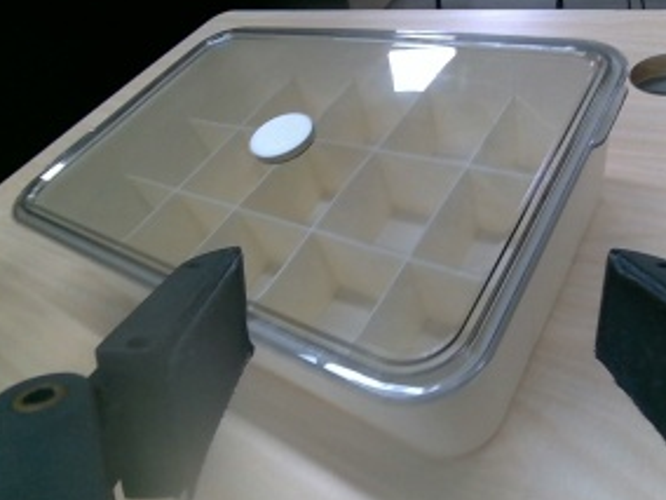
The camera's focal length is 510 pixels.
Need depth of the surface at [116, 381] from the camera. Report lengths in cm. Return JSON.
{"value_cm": 6.9}
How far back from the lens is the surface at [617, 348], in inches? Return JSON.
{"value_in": 3.5}
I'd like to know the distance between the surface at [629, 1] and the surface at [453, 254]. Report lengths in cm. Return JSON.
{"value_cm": 157.2}
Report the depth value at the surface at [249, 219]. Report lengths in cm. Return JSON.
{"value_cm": 28.8}
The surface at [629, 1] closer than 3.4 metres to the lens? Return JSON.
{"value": true}
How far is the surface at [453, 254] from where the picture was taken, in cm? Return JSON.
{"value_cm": 26.0}
